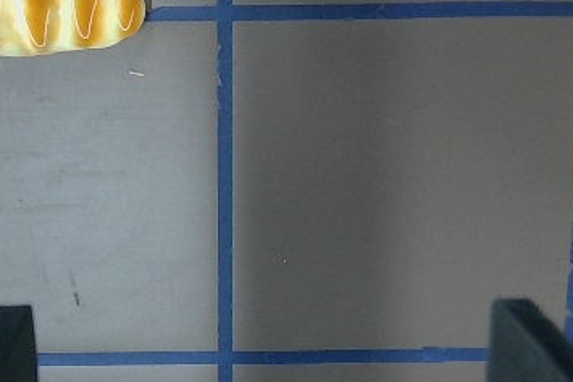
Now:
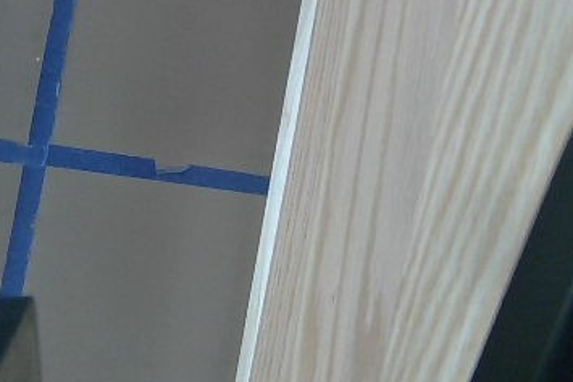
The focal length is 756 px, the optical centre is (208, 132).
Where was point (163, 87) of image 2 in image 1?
out of view
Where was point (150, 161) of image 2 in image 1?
out of view
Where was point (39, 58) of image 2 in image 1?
out of view
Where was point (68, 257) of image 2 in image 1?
out of view
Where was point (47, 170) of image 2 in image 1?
out of view
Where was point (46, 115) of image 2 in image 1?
out of view
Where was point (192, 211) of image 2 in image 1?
out of view
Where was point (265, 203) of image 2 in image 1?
out of view
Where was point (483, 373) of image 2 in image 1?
on the gripper
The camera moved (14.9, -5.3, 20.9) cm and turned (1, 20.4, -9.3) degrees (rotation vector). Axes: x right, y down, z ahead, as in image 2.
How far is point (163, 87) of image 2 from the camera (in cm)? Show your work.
In image 1: out of view, so can't triangulate
Depth by eye ~ 34.2 cm
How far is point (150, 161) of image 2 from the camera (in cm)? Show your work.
In image 1: out of view, so can't triangulate
Depth by eye ~ 34.7 cm
